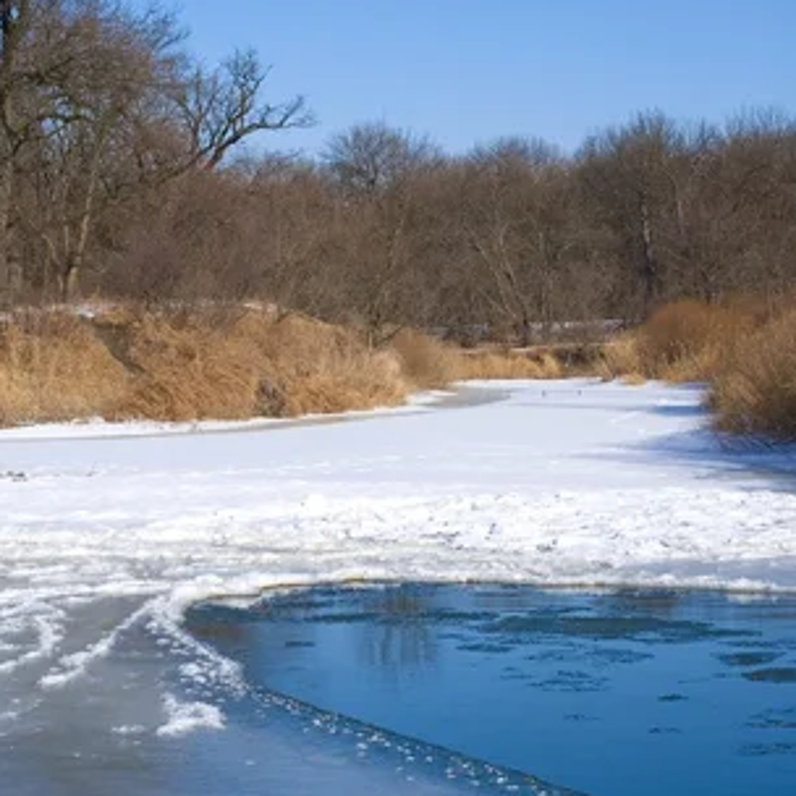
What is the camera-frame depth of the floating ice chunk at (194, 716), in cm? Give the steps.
Edge pixels: (163, 714), (224, 725)
True size across the view ~ 26.1 cm
Apparent size = sqrt((224 - 163)**2 + (725 - 714)**2) = 62 px
Focal length ~ 1760 px
Distance from the camera = focal length * true size / apparent size = 1760 * 26.1 / 62 = 740.9 cm
